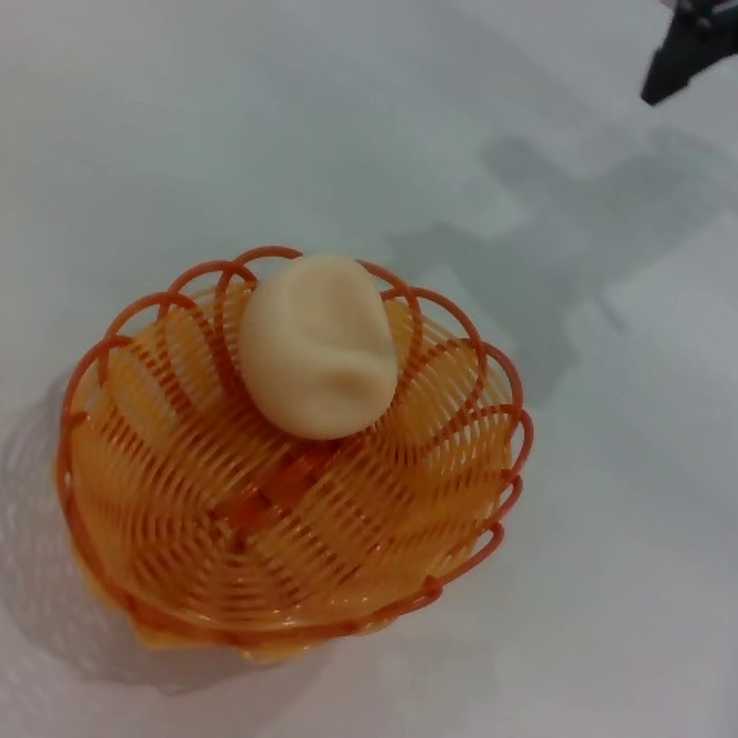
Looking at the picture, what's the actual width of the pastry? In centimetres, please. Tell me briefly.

5.3 centimetres or so.

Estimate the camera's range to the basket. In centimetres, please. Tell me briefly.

Roughly 28.5 centimetres from the viewpoint.

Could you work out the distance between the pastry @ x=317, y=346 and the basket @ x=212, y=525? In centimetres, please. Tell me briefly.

About 6.5 centimetres.

